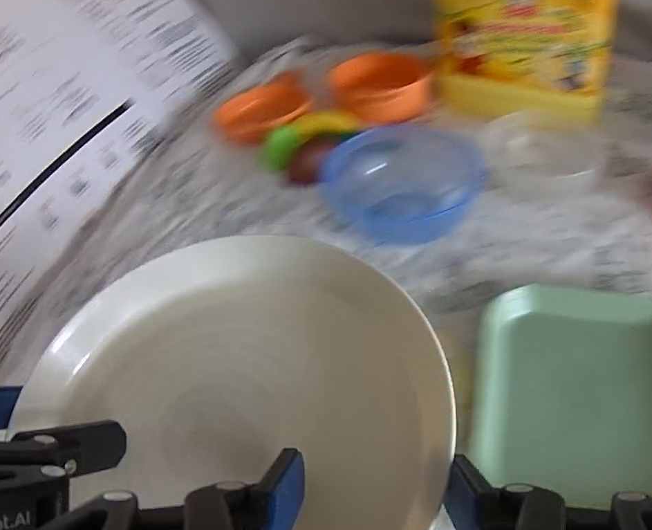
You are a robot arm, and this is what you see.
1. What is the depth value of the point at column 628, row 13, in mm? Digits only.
430
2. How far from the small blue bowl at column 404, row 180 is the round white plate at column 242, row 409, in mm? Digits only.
261
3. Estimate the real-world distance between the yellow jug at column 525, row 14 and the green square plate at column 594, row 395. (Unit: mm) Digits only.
295
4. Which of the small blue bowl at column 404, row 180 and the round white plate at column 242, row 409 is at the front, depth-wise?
round white plate
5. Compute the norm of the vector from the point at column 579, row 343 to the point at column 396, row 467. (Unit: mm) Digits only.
183
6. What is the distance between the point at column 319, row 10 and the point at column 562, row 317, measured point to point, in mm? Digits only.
503
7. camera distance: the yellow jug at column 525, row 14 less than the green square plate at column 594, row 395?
nope
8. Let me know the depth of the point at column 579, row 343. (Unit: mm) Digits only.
272
